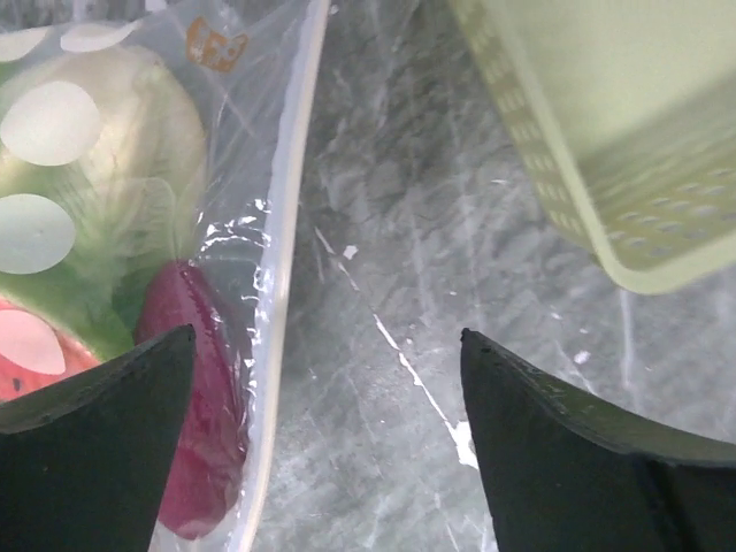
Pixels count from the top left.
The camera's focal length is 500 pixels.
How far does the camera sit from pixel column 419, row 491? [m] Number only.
0.303
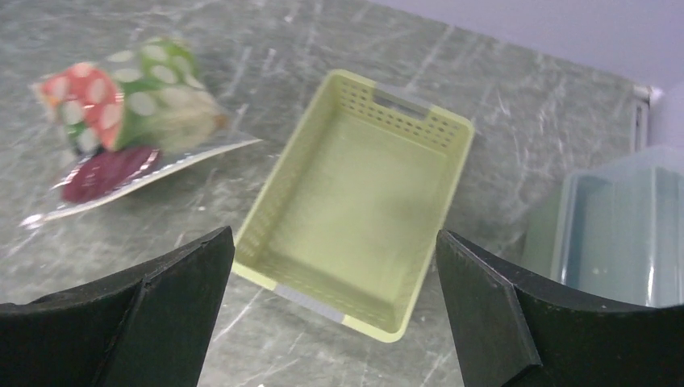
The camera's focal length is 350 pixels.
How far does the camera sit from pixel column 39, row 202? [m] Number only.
0.478
